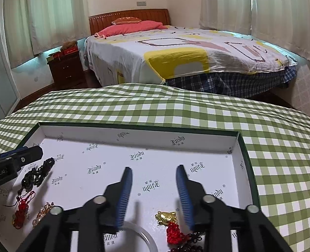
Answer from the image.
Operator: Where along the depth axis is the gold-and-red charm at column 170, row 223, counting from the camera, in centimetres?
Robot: 11.6 centimetres.
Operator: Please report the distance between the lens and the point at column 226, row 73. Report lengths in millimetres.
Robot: 506 millimetres.
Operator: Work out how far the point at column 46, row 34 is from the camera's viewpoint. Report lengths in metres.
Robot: 1.422 metres.
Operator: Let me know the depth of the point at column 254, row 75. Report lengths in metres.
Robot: 0.607 metres.
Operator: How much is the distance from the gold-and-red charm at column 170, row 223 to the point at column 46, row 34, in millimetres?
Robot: 2460 millimetres.
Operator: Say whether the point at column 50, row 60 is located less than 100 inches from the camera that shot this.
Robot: Yes.
